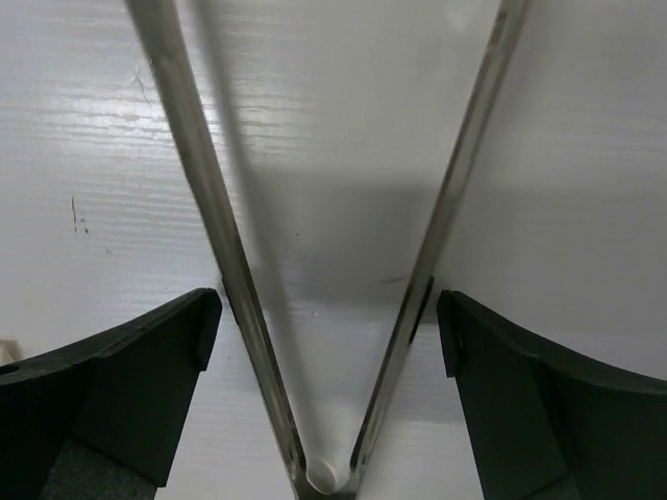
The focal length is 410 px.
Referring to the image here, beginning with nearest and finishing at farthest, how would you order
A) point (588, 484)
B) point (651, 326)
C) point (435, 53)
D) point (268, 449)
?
point (588, 484), point (435, 53), point (651, 326), point (268, 449)

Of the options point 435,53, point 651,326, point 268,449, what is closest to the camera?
point 435,53

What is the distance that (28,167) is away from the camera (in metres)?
0.15

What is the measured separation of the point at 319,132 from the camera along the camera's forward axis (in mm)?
135

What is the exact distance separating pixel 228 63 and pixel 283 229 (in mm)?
58

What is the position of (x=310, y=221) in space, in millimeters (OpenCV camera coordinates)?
(-12, -9, 145)

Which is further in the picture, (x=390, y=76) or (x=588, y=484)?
(x=390, y=76)

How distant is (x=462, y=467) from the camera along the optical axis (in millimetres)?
175

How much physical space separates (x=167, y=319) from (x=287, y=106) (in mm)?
76

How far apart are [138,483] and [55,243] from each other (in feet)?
0.34

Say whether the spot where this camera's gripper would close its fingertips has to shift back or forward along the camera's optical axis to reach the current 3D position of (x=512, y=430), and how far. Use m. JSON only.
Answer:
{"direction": "back", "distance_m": 0.058}

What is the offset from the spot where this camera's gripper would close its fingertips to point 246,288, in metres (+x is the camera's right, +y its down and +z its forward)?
(-0.031, -0.004, 0.006)

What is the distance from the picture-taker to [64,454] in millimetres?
73

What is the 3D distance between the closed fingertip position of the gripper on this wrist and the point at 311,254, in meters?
0.02

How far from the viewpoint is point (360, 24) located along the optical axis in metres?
0.12

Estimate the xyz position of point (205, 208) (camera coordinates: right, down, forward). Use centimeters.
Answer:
(-4.9, -1.4, 14.7)

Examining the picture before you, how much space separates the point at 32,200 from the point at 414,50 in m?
0.15

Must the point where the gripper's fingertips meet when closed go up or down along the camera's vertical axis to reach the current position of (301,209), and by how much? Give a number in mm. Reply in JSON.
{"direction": "up", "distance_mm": 32}

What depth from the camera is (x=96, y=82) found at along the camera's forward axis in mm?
136

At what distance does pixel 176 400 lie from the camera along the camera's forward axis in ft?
0.39

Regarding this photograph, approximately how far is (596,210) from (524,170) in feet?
0.09

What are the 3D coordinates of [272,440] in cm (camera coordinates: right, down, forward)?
(-3.1, 8.5, 17.8)

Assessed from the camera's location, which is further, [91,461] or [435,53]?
[435,53]

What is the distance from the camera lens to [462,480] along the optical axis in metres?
0.18

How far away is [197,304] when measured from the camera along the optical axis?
0.14m

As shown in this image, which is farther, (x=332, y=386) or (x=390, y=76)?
(x=332, y=386)

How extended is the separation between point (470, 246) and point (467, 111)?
45 mm
